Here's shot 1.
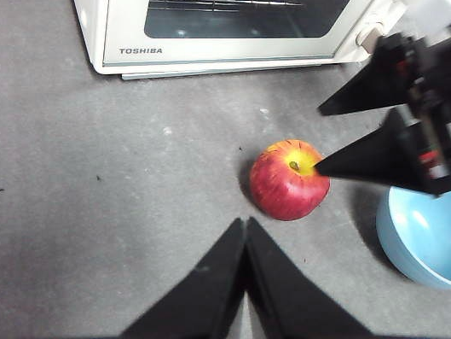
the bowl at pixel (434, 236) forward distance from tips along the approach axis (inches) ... 9.9
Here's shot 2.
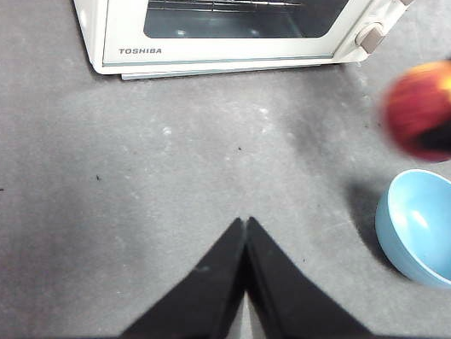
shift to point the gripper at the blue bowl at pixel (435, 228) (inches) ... right by 8.1, down by 6.9
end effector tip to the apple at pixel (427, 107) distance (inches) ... 7.1
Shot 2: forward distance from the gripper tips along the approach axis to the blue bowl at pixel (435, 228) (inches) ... 10.2
